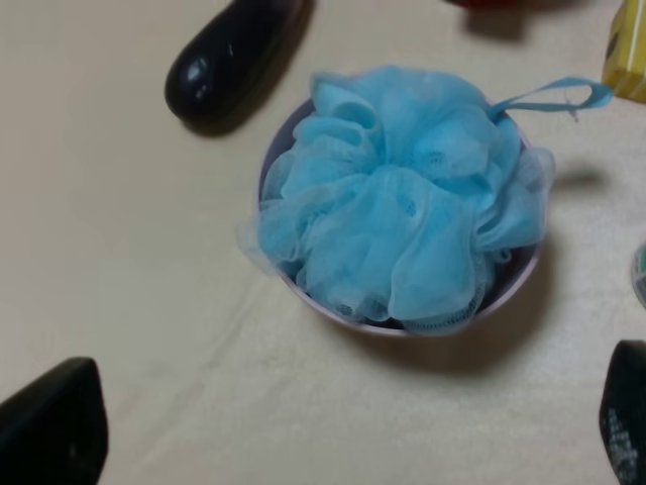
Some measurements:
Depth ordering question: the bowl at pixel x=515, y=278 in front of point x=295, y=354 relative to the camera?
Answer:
yep
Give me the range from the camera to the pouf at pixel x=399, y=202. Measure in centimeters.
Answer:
26.2 cm
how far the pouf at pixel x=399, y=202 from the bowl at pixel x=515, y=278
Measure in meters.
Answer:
0.077 m
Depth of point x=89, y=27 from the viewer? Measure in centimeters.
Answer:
43.7 cm
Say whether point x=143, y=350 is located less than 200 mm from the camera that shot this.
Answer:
nope
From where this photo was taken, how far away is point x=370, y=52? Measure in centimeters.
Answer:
42.9 cm
